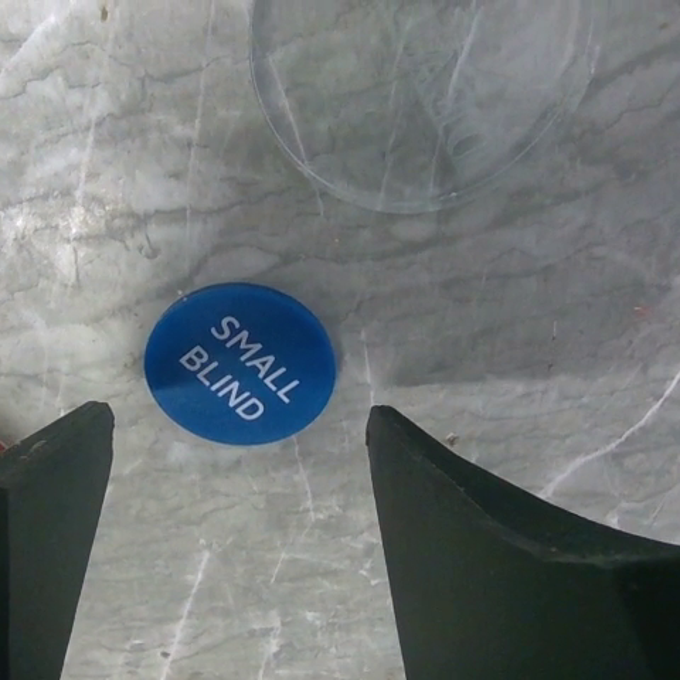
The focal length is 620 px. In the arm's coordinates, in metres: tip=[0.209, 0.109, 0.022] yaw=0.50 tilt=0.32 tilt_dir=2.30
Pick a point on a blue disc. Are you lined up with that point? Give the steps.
Blue disc: pixel (238, 353)
Going straight down, the gripper lands at: (242, 383)
Offset right in the image ~ -0.001 m
Offset up in the image ~ 0.010 m
Image right, in the arm's axes = (cos(yaw), sin(yaw)) = (cos(0.50), sin(0.50)) = (0.878, 0.479)
Image up, in the arm's axes = (-sin(yaw), cos(yaw)) = (-0.479, 0.878)
Move = offset right * image right + offset up * image up = -0.001 * (0.878, 0.479) + 0.010 * (-0.479, 0.878) = (-0.006, 0.008) m
Target = tip + move = (0.209, 0.109) + (-0.006, 0.008) = (0.203, 0.117) m
Length of the move = sqrt((-0.006)**2 + 0.008**2) = 0.010 m
Lined up (within 0.02 m)? 0.010 < 0.02, so yes
